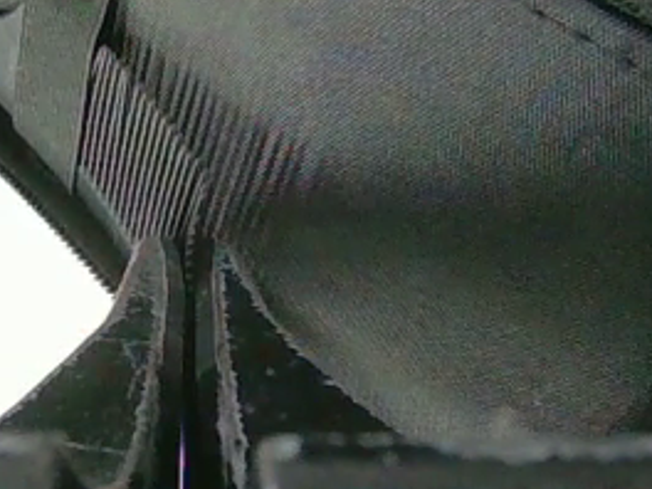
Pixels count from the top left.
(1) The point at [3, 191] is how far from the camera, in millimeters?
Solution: 208 mm or so.
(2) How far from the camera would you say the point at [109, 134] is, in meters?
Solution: It's roughly 0.164 m from the lens.
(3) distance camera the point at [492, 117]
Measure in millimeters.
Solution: I'd say 122 mm.
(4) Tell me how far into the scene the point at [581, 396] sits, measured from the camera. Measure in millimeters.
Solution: 133 mm.
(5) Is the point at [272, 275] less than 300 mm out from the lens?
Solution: yes
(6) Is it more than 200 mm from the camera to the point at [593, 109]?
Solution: no
